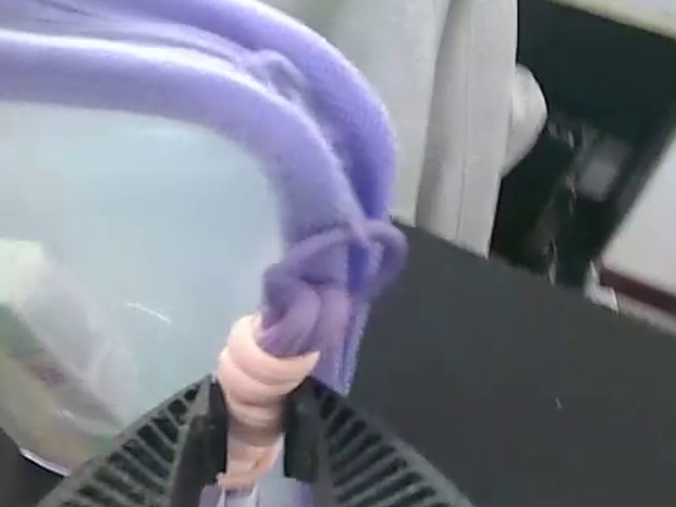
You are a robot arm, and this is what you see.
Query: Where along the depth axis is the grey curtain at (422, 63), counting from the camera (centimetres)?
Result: about 52.0 cm
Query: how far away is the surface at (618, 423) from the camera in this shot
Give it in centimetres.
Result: about 32.8 cm
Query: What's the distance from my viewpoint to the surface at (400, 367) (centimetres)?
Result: about 32.4 cm
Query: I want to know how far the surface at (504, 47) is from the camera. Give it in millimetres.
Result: about 546 mm
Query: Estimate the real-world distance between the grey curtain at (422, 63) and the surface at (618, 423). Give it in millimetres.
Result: about 303 mm
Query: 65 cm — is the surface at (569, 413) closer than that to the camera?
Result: yes
